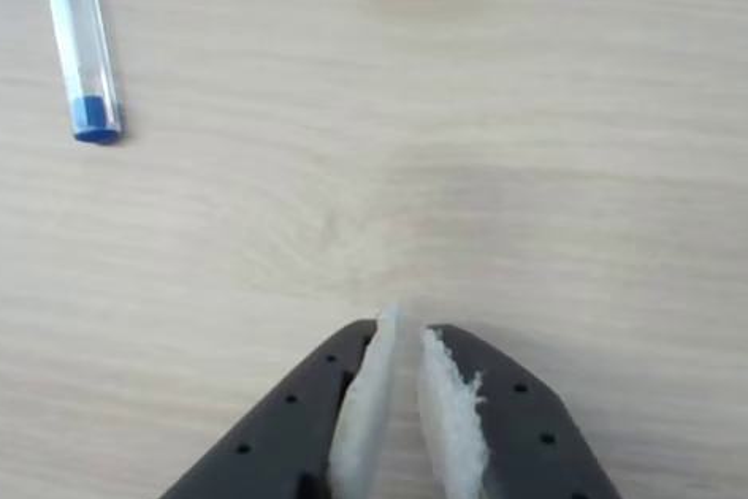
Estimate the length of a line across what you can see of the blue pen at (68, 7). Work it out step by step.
Actual size: about 1.3 cm
Edge pixels: (50, 11), (100, 2)
Size in pixels = sqrt((100 - 50)^2 + (11 - 2)^2) = 51 px
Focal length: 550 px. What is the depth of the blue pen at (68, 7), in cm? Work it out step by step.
Depth = focal length * actual size / size in pixels = 550 * 1.3 / 51 = 14.0 cm
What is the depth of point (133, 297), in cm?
13.8
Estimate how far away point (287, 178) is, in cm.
13.6
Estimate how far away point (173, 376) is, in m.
0.136
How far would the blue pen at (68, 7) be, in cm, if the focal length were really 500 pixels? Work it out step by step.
Depth = focal length * actual size / size in pixels = 500 * 1.3 / 51 = 12.7 cm
